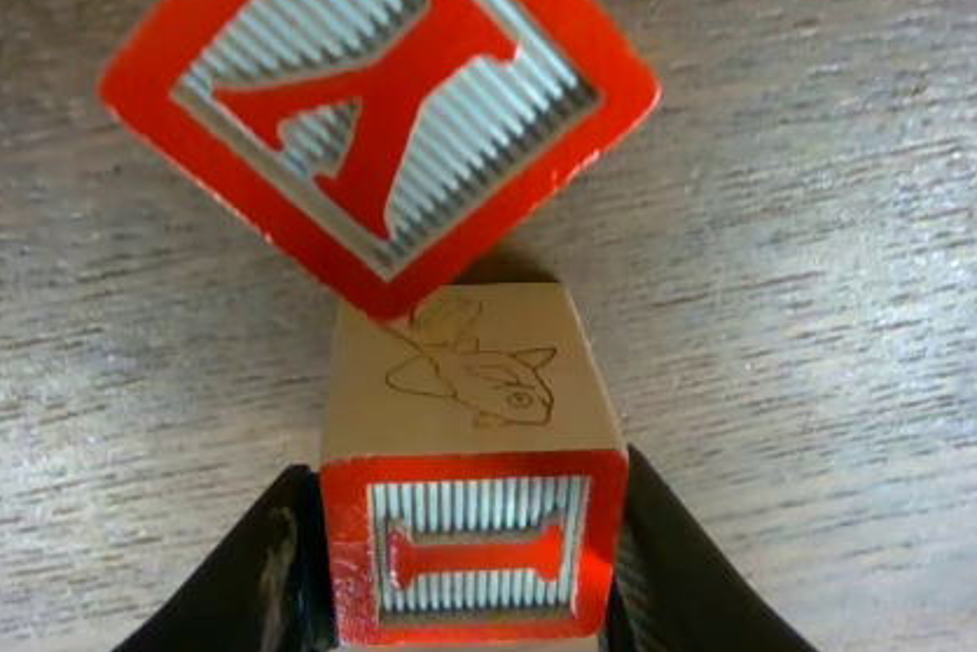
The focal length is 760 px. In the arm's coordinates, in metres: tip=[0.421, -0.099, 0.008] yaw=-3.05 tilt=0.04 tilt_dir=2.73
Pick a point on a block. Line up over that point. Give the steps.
Block: at (475, 459)
Where the gripper would land: (434, 505)
Gap right in the image ≈ 0.003 m
Gap up in the image ≈ 0.021 m
Image right, in the arm's axes = (cos(yaw), sin(yaw)) = (cos(-3.05), sin(-3.05)) = (-0.996, -0.091)
Image up, in the arm's axes = (-sin(yaw), cos(yaw)) = (0.091, -0.996)
Move = gap right · image right + gap up · image up = 0.003 · (-0.996, -0.091) + 0.021 · (0.091, -0.996) = (-0.001, -0.021) m
Target = tip + move = (0.421, -0.099) + (-0.001, -0.021) = (0.420, -0.120) m
Distance to move = √((-0.001)² + (-0.021)²) = 0.021 m
Already lined up (within 0.02 m)? 0.021 ≥ 0.02, so no
